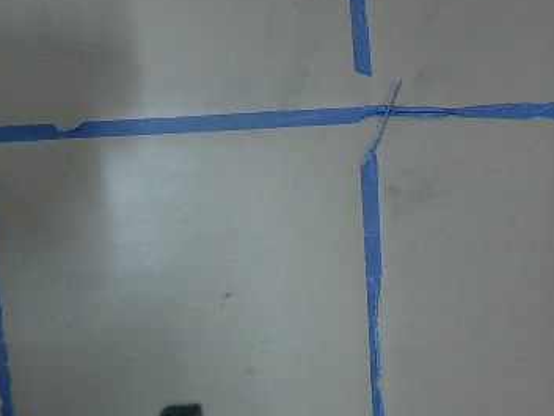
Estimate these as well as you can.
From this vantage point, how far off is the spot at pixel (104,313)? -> The spot at pixel (104,313) sits about 48.4 centimeters away.
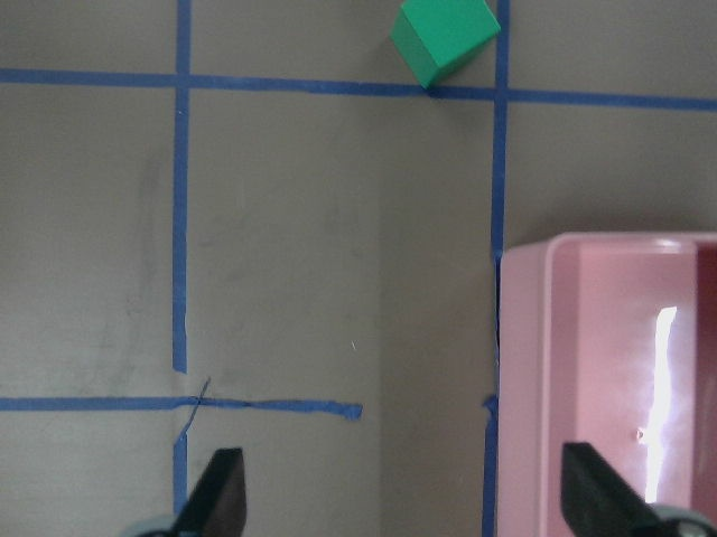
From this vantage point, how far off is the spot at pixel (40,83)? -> The spot at pixel (40,83) sits about 36.5 centimeters away.
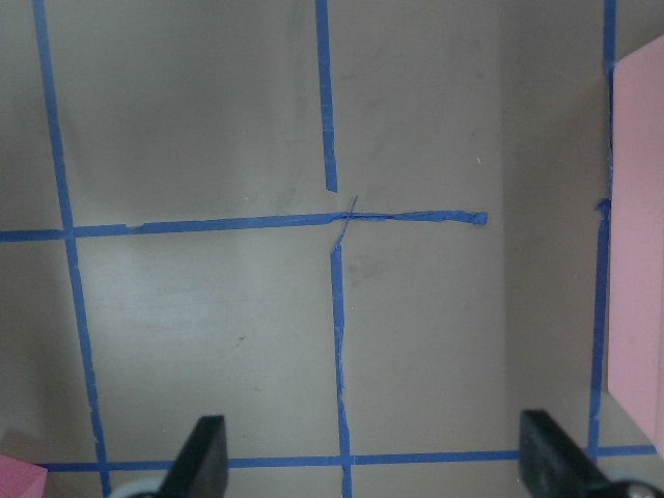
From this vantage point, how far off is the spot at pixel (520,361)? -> The spot at pixel (520,361) sits about 44.5 centimeters away.
